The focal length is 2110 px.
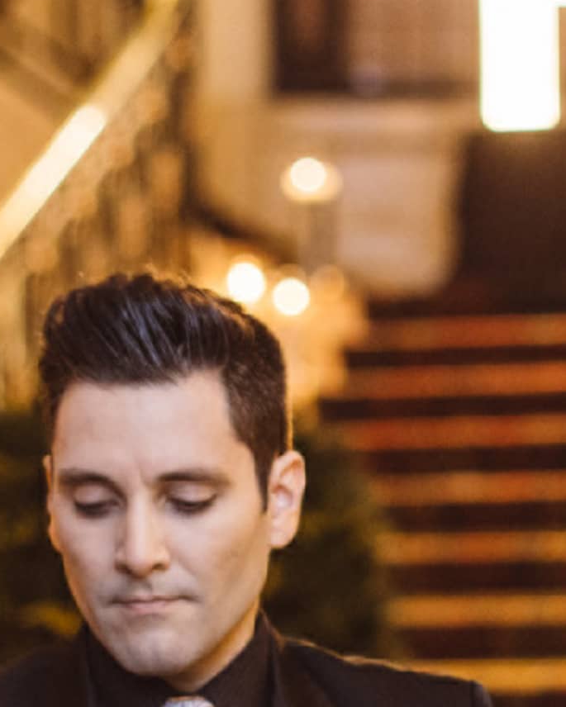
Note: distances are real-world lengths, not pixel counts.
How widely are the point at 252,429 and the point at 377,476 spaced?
6.03m

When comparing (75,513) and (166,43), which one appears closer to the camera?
(75,513)

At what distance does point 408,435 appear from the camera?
27.5 ft

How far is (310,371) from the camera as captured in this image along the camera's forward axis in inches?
299

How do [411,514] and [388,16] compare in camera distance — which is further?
[388,16]

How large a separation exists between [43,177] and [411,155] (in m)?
4.59

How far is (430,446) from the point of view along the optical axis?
8294 millimetres

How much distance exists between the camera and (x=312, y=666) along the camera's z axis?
2310 mm

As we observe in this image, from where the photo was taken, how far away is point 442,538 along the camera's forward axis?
25.5 ft

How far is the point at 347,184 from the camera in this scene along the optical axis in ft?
37.9

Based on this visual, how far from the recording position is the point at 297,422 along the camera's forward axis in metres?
5.23

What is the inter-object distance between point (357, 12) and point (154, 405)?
401 inches

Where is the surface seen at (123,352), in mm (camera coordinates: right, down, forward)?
(-158, -1, 2094)

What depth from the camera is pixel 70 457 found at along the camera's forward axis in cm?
207

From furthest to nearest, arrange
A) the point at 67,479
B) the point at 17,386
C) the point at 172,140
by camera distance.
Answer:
the point at 172,140 → the point at 17,386 → the point at 67,479

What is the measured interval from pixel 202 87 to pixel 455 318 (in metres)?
2.93

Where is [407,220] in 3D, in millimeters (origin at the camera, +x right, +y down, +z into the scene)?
(674, -720, 11571)

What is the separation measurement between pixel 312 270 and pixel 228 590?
8045 mm

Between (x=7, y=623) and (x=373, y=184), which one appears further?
(x=373, y=184)

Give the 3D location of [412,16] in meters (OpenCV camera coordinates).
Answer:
(0.72, -1.88, 12.05)

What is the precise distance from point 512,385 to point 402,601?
1.65m

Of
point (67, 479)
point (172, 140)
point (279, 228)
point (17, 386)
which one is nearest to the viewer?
point (67, 479)

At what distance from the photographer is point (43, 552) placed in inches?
185
